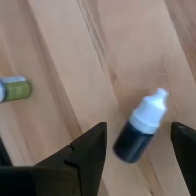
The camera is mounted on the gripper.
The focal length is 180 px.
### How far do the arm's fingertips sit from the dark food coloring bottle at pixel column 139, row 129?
~0.7 cm.

